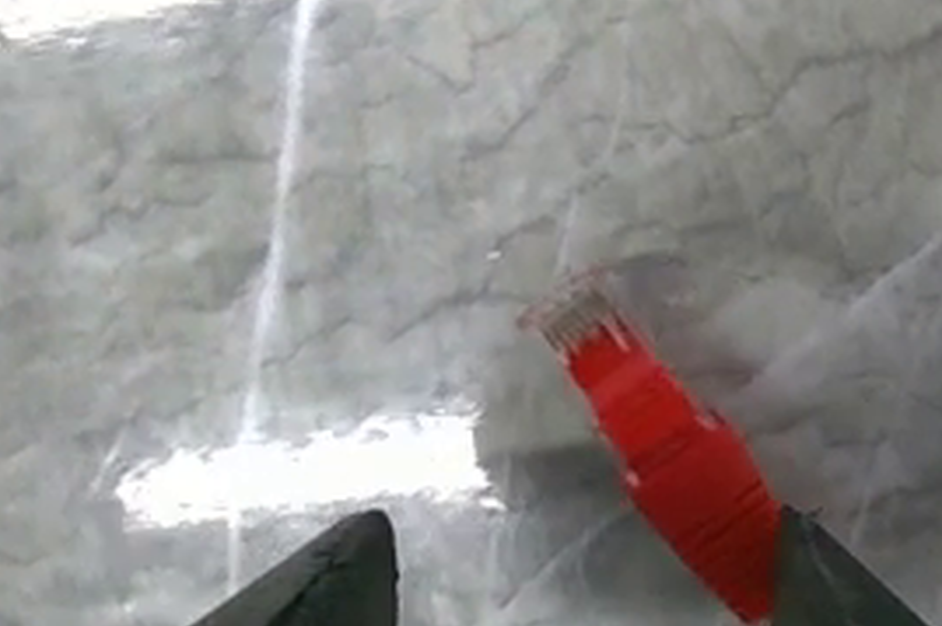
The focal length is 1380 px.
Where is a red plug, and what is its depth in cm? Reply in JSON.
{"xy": [688, 466], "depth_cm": 14.7}
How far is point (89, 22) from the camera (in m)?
0.161
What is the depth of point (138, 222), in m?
0.168
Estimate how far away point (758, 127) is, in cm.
14.8
